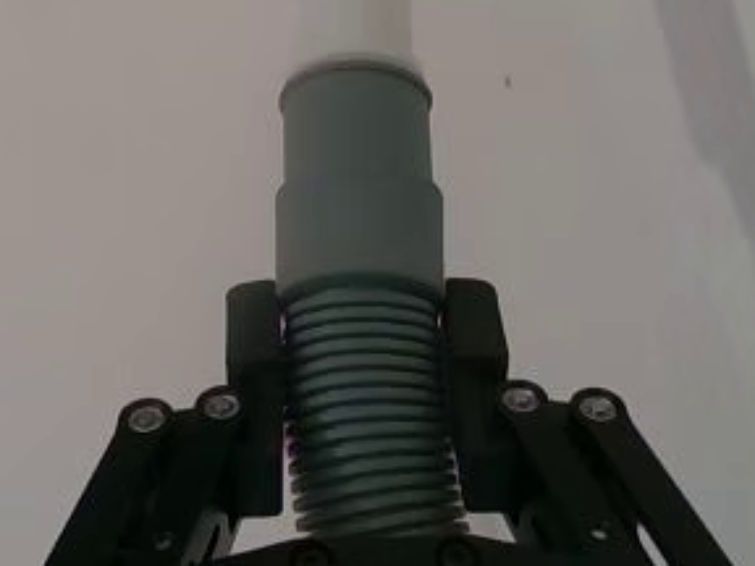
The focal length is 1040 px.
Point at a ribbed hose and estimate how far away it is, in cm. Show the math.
Location: (365, 433)
Edges: (291, 412), (440, 408)
Apparent size = sqrt((440 - 291)^2 + (412 - 408)^2) = 149 px
True size: about 2.1 cm
Depth = focal length * true size / apparent size = 1040 * 2.1 / 149 = 14.7 cm
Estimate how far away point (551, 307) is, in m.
0.258
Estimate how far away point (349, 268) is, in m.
0.151
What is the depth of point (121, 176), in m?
0.354
